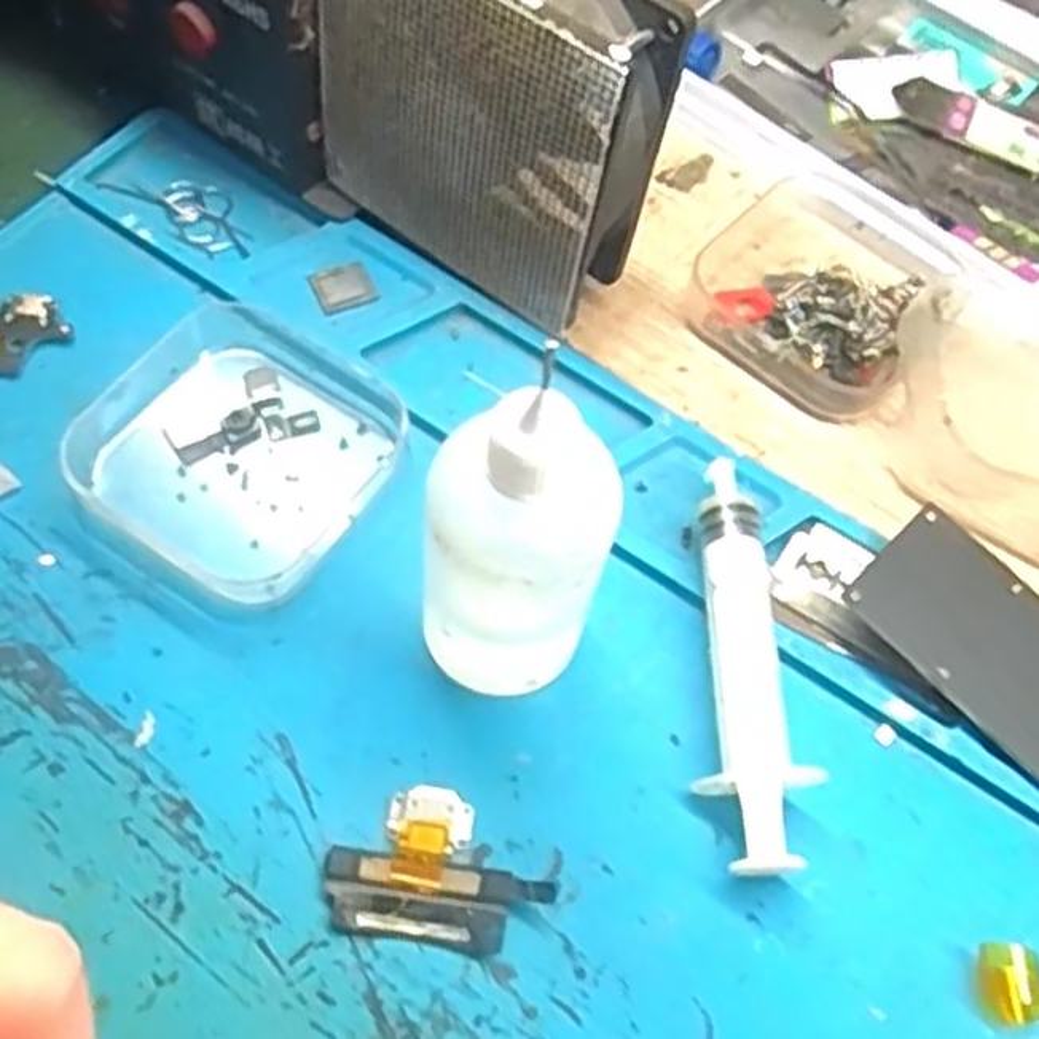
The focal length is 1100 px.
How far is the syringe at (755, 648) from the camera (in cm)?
23.4
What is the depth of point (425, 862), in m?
0.212
